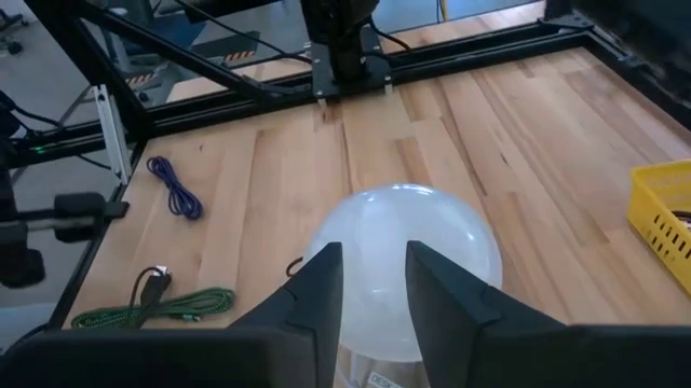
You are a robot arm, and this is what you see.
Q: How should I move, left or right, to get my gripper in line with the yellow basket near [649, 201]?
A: right
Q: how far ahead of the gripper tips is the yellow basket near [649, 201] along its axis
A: 0.175 m
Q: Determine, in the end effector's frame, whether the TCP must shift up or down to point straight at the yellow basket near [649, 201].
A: down
